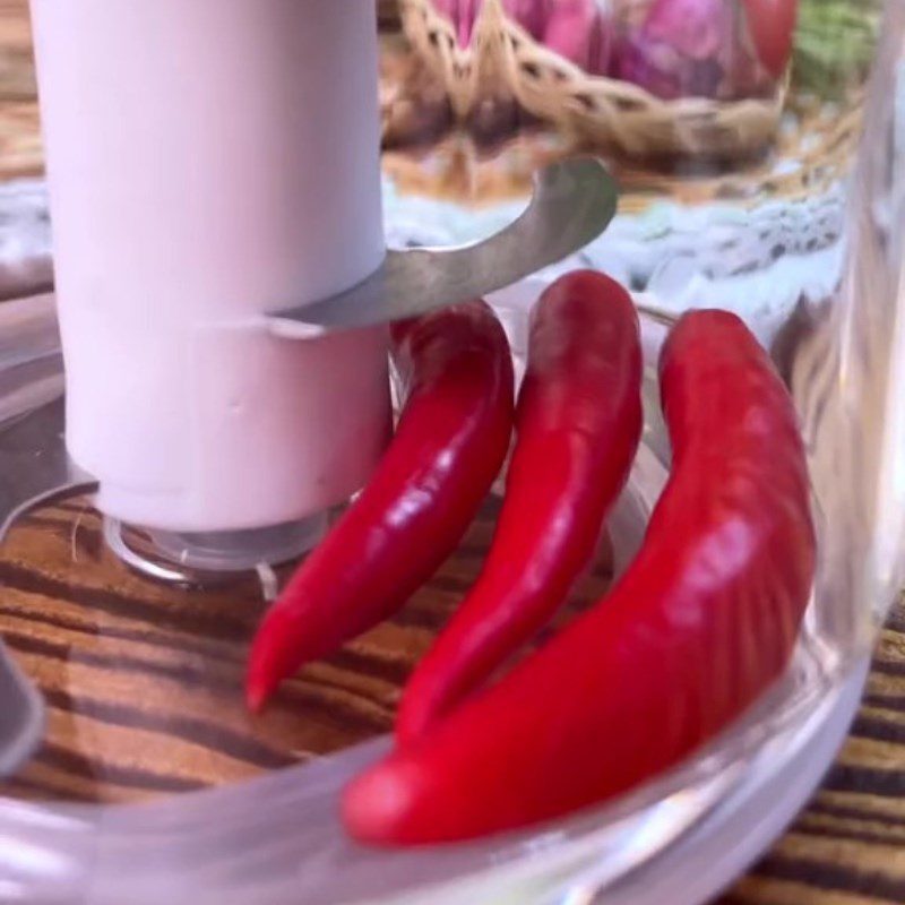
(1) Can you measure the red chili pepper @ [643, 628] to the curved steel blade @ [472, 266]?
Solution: 3.9cm
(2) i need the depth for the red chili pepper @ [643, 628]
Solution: 13.2cm
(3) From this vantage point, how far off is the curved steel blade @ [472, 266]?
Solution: 16.0cm
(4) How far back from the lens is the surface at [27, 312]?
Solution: 21.0cm
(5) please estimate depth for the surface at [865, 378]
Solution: 16.8cm
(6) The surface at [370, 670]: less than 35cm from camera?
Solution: yes
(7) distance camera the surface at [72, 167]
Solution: 14.9cm
